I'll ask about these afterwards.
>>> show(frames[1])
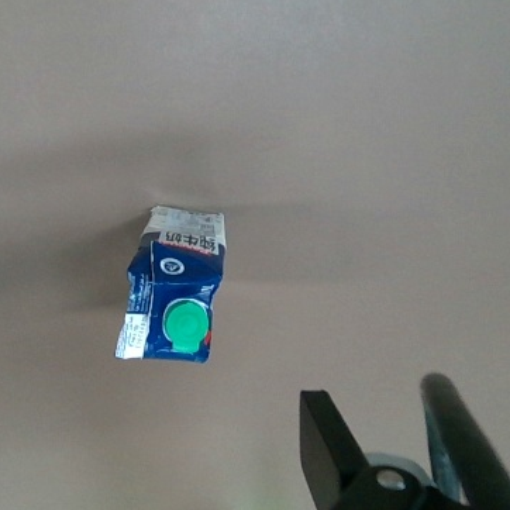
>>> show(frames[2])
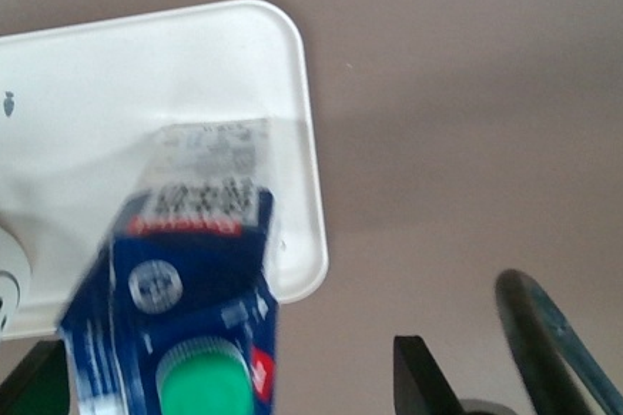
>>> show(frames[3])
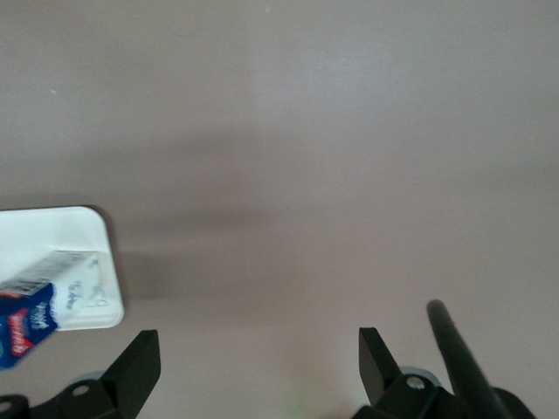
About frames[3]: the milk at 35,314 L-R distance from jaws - Left: 30 cm
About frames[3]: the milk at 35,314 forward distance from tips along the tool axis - 25 cm
